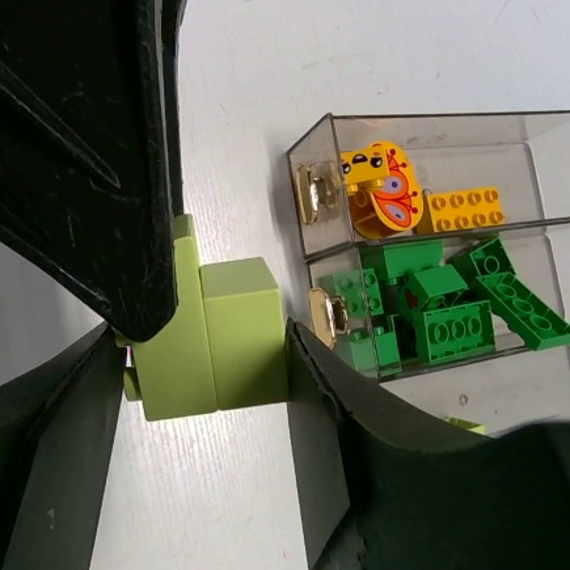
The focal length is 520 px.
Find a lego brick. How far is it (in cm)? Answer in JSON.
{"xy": [543, 329], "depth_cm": 32.2}
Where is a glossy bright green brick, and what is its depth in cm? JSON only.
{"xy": [452, 333], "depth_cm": 32.9}
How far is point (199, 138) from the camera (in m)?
0.346
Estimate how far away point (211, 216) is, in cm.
34.2
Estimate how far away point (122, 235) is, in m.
0.111
